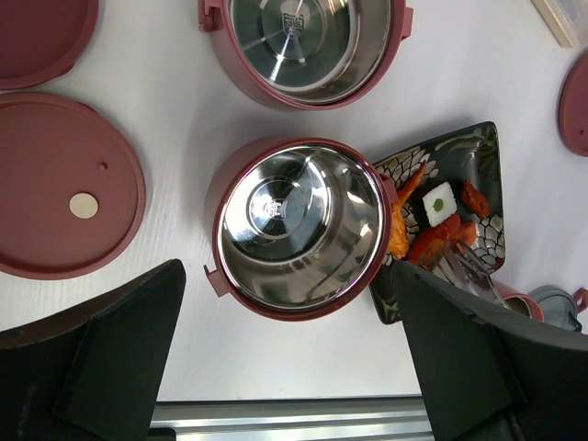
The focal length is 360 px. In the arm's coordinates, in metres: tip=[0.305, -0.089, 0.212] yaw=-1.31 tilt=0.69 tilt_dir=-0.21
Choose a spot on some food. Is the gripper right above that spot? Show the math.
Food: at (472, 197)
Where the gripper would land: (218, 190)
Offset right in the image ≈ 0.280 m
Offset up in the image ≈ -0.018 m
Image right, in the arm's axes = (cos(yaw), sin(yaw)) = (cos(-1.31), sin(-1.31)) = (0.258, -0.966)
Image up, in the arm's axes = (-sin(yaw), cos(yaw)) = (0.966, 0.258)
Move = offset right × image right + offset up × image up = 0.280 × (0.258, -0.966) + (-0.018) × (0.966, 0.258) = (0.055, -0.275) m
New position = tip + move = (0.305, -0.089) + (0.055, -0.275) = (0.360, -0.364) m
Distance to move = √(0.055² + (-0.275)²) = 0.280 m
Lined up (within 0.02 m)? 0.280 ≥ 0.02, so no
